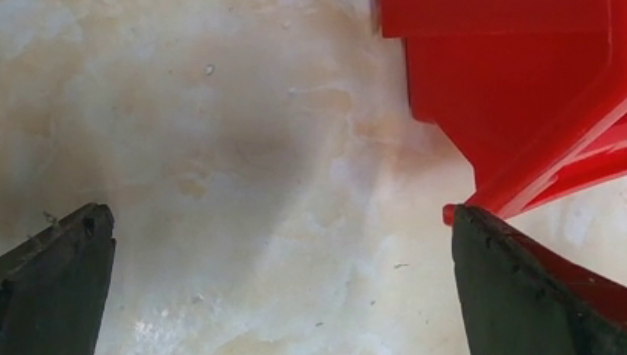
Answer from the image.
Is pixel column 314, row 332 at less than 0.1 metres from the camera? No.
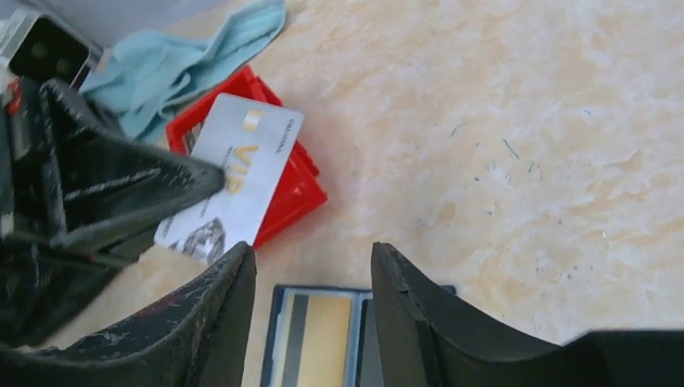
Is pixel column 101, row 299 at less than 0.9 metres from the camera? Yes.
